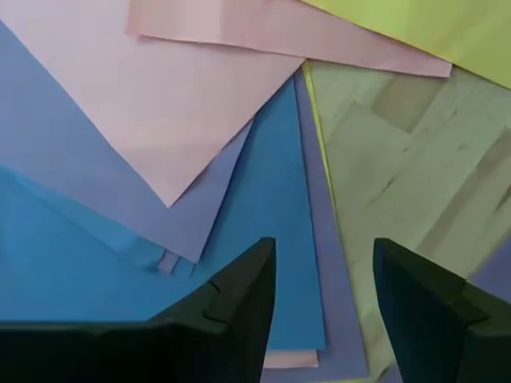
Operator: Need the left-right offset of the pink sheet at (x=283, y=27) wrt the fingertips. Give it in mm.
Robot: Something like 15 millimeters left.
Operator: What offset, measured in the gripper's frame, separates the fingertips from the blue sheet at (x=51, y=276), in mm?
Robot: I'd say 211 millimeters left, 107 millimeters down and 148 millimeters forward.
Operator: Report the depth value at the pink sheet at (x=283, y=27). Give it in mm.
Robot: About 235 millimeters.
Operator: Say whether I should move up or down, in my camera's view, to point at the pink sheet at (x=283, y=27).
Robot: Up, in its own frame.
